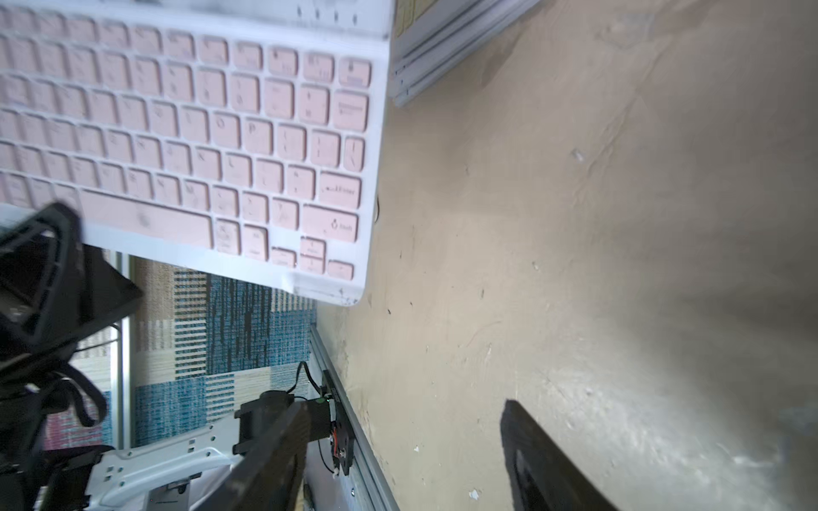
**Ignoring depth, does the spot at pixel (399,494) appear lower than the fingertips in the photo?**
yep

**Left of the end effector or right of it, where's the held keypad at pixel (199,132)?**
left

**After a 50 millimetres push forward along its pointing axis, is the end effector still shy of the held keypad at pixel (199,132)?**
yep

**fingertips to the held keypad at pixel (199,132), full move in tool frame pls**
left 109 millimetres / up 74 millimetres / forward 98 millimetres

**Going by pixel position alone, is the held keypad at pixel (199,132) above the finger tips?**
yep

